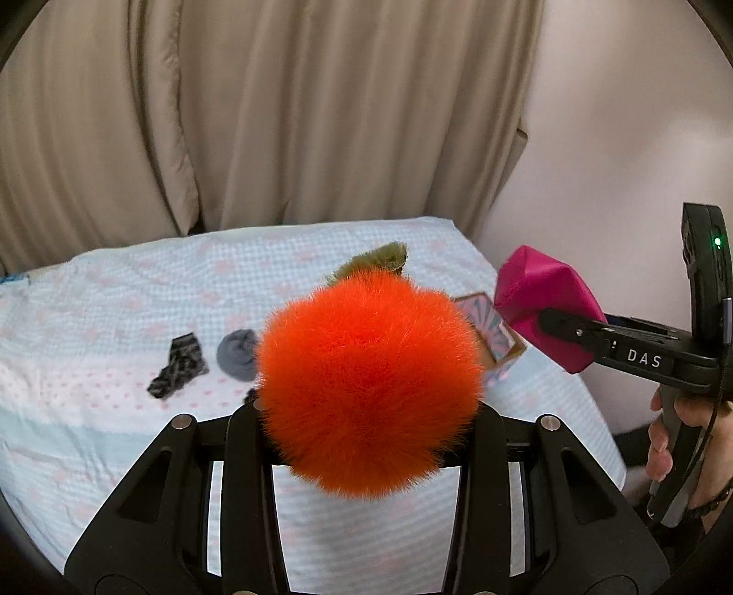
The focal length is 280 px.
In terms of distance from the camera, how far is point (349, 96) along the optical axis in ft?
2.110

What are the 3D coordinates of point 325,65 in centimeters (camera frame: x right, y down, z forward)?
(-10.3, -54.8, 54.6)

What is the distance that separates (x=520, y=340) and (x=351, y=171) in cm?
66.1

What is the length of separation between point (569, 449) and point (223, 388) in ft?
1.759

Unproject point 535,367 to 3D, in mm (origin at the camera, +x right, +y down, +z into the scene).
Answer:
(408, 201, 577)

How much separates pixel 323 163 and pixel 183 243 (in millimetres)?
464

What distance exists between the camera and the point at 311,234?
0.752 meters

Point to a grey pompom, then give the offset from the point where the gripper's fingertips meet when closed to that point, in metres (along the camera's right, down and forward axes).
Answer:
(236, 355), offset (-0.227, 0.088, 0.317)

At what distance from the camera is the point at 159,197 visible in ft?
1.956

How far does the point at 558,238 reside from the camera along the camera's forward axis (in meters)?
0.734

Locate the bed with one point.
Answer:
(92, 298)

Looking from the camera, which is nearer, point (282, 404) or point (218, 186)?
point (282, 404)

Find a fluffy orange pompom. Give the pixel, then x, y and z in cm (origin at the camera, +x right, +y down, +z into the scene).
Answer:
(367, 380), at (0.0, 2.2, 6.3)

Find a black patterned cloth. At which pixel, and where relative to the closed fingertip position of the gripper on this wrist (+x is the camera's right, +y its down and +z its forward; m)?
[179,366], offset (-0.345, 0.116, 0.293)

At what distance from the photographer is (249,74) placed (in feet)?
1.602

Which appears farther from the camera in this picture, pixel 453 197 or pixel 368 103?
pixel 453 197

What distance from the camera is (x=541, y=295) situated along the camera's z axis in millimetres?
151

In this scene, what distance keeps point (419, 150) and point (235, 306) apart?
70.4cm

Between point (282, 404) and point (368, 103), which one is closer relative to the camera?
point (282, 404)

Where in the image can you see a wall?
(619, 137)

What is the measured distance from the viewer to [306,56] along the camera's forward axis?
535 mm

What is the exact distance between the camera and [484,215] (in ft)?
3.368
